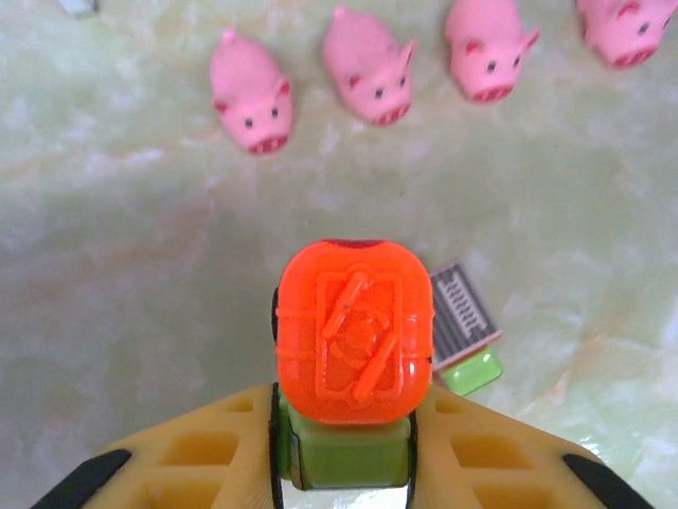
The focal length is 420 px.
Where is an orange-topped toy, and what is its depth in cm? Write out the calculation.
Location: (354, 313)
Edge pixels: (354, 242), (354, 423)
Span in the image = 423 − 242 = 181 px
True span ≈ 2.8 cm
Distance from the camera = focal length × true span ÷ span in the image = 420 × 2.8 ÷ 181 = 6.5 cm
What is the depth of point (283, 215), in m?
0.180
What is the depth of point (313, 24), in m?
0.198
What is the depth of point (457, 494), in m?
0.051
